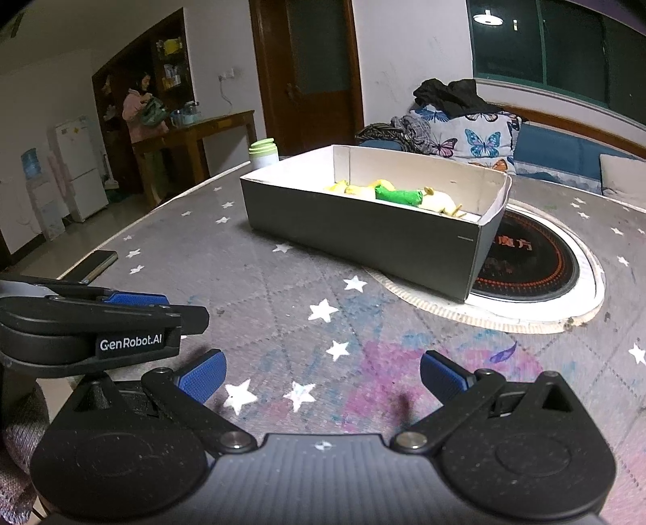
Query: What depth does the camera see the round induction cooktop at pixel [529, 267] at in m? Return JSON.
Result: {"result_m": 0.3}
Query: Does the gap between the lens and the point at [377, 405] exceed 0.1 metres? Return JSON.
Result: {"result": true}
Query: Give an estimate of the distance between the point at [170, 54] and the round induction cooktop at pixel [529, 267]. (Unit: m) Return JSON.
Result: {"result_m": 3.6}
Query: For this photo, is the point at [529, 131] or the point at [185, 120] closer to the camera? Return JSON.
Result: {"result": "point at [529, 131]"}
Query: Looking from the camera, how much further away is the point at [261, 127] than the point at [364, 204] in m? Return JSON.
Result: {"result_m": 2.0}
